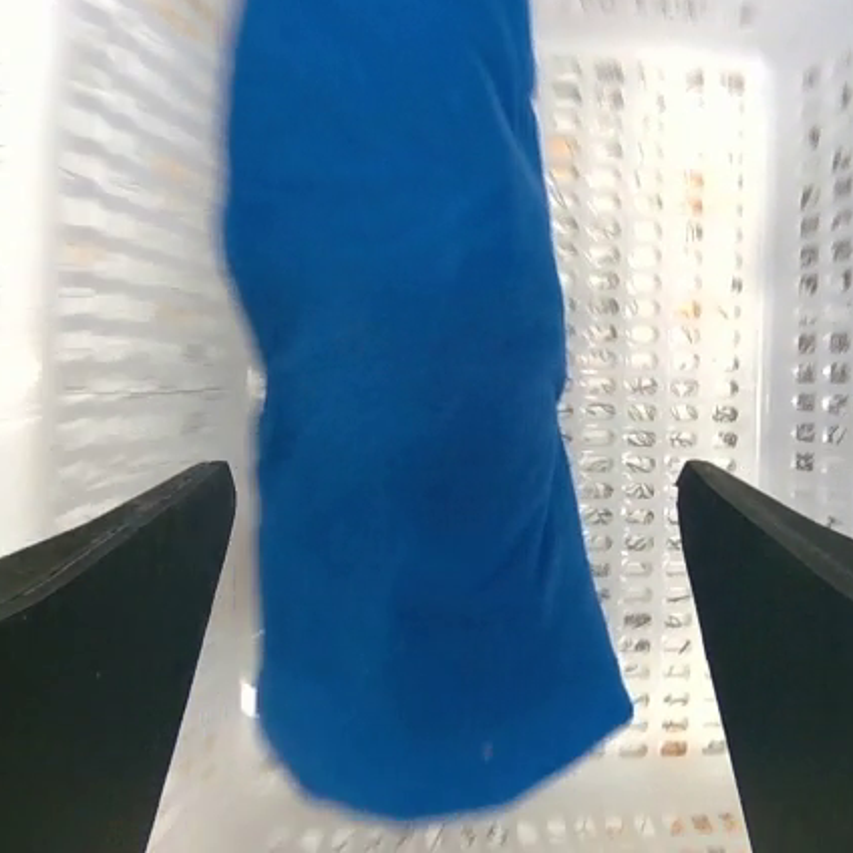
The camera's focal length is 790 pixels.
Euclidean distance to the white perforated basket seen at (825, 97) from fingertips:
24.2 cm.
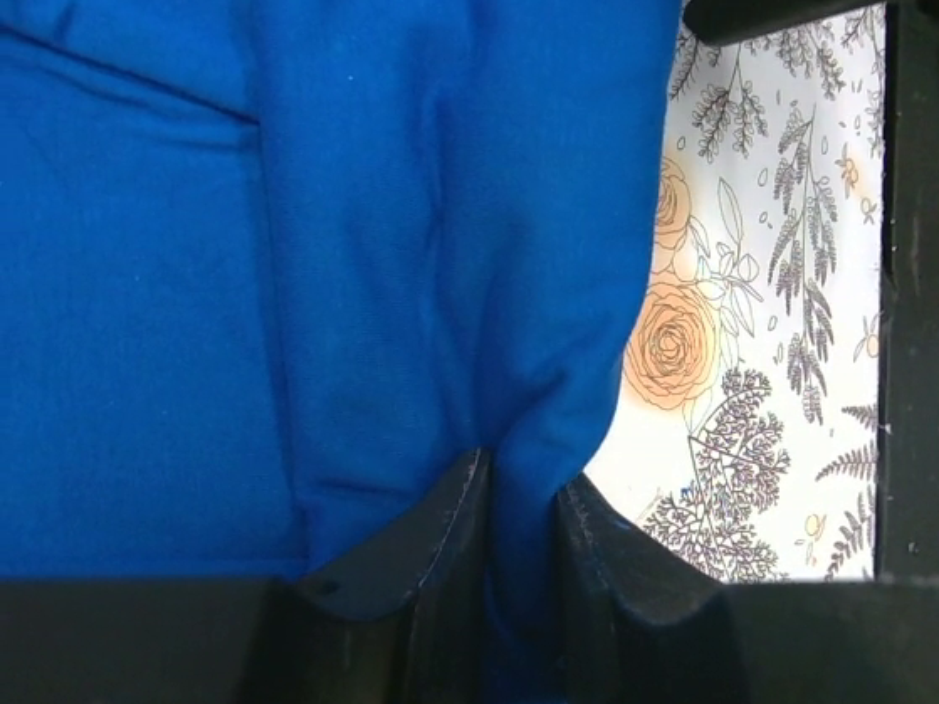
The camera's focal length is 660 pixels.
Euclidean distance to the blue cloth seen at (326, 224) from fingertips:
6.6 cm.
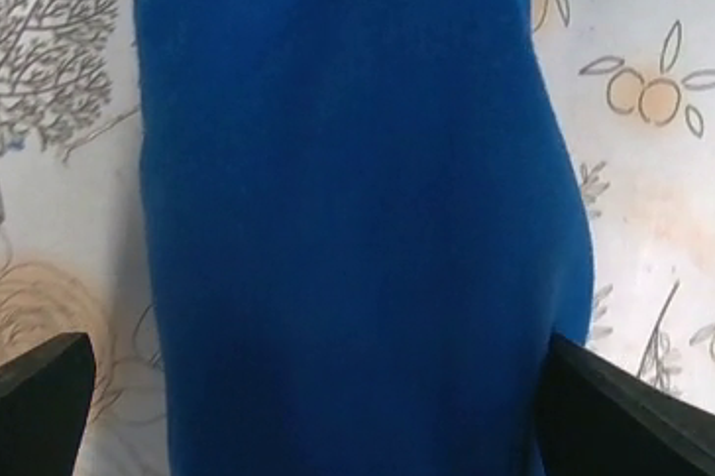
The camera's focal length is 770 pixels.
Euclidean distance to the cloth seen at (364, 215) from fingertips:
4.8 cm.
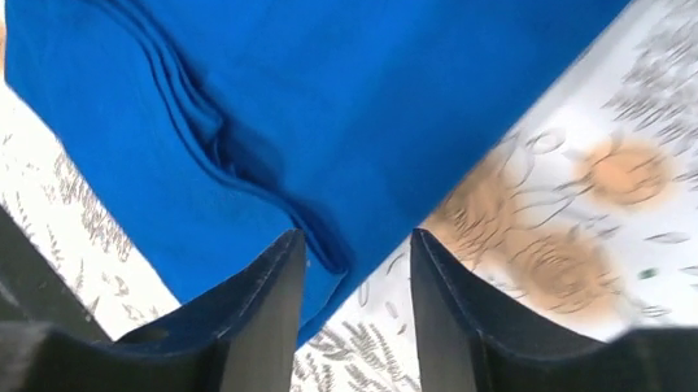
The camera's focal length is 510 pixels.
Euclidean distance to the blue cloth seen at (261, 47) from fingertips:
9.1 cm.
